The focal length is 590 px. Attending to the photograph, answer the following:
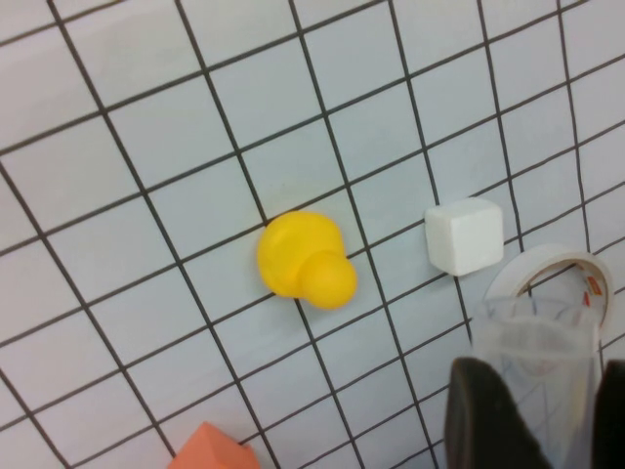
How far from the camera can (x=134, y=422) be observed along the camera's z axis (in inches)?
15.26

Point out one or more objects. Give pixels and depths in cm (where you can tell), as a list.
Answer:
- yellow duck [304,256]: 36.0 cm
- test tube [539,342]

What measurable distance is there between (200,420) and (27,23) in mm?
265

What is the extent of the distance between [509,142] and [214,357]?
25.8 centimetres

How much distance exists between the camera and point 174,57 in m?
0.325

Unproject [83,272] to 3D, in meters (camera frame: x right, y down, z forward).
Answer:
(-0.128, 0.017, 0.344)

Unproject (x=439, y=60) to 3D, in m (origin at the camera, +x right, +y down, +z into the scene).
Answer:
(0.088, -0.119, 0.387)

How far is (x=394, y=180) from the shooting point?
1.325 ft

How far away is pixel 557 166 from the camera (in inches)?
17.79

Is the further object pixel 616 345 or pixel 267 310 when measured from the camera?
pixel 616 345

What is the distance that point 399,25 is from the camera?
369 mm

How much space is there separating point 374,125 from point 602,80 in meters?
0.189

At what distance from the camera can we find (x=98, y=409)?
375 millimetres

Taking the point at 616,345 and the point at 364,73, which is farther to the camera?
the point at 616,345

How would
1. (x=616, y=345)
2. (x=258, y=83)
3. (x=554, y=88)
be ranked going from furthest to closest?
(x=616, y=345), (x=554, y=88), (x=258, y=83)

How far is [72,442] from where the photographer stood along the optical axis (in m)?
0.375

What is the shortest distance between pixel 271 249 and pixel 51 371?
5.92 inches

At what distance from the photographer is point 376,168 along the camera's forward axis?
1.298 feet
